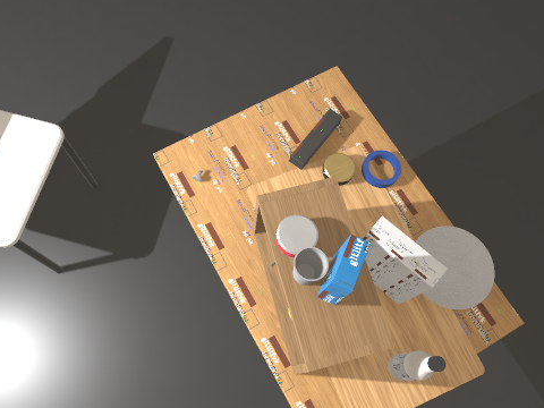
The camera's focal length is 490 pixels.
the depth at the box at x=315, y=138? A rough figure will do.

About 53 inches.

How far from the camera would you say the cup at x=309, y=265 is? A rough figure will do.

About 39 inches.

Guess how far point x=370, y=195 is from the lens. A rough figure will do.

About 52 inches.

